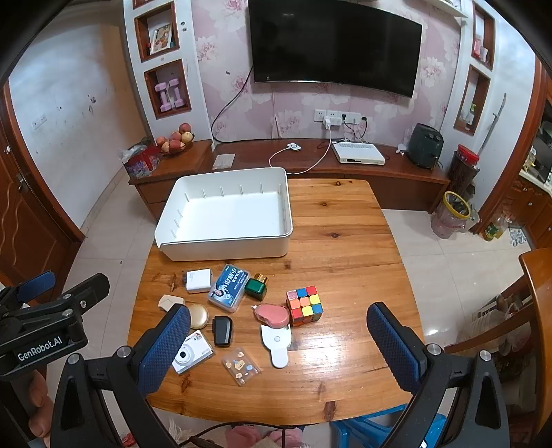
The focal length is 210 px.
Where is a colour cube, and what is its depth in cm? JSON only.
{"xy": [303, 302], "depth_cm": 35.5}
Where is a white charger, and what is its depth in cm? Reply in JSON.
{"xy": [198, 280], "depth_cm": 41.1}
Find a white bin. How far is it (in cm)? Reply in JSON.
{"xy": [225, 215], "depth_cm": 55.2}
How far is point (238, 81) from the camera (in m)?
1.032
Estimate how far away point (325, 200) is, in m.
0.581
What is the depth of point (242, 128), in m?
1.317
